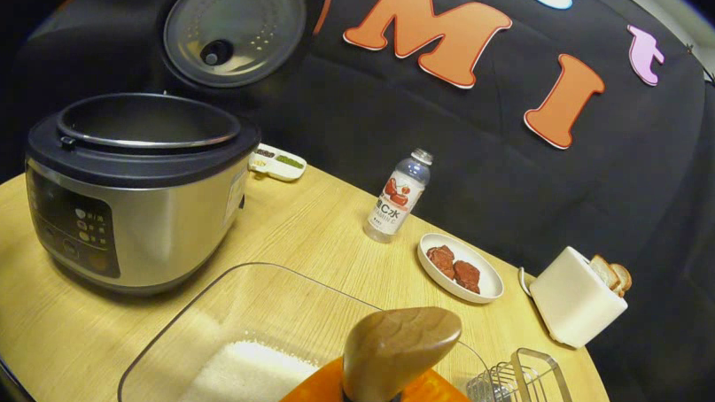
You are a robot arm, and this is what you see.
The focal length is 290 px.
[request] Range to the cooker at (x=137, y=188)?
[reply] 14.5 centimeters
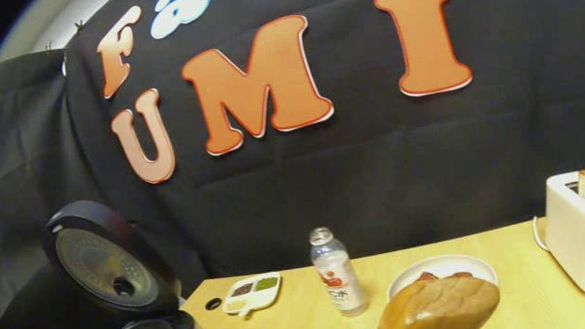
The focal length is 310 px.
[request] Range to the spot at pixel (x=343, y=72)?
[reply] 63.0 centimeters
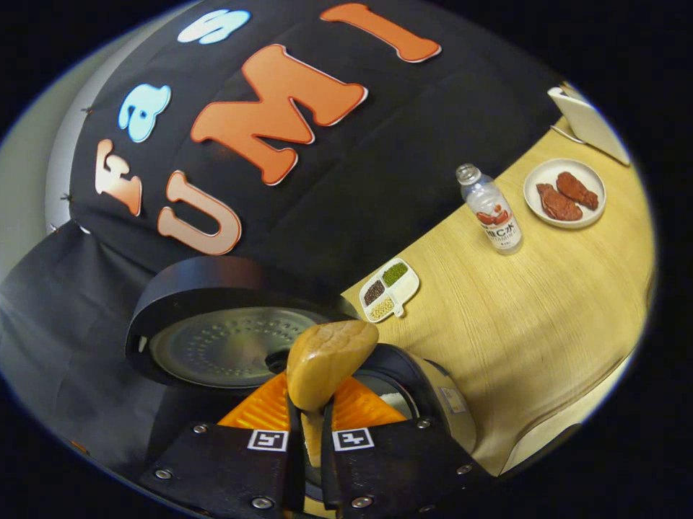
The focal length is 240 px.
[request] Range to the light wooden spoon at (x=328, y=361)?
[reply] 8.5 centimeters
